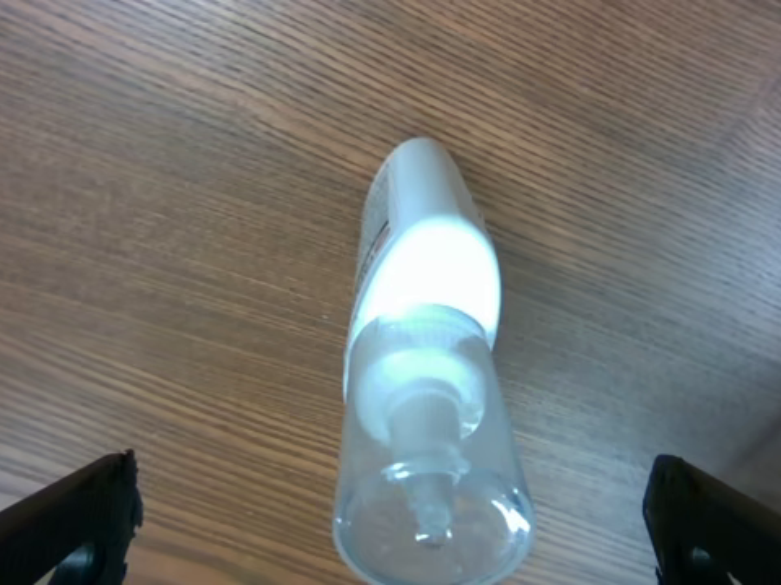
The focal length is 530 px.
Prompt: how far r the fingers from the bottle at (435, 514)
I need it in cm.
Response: 1.9

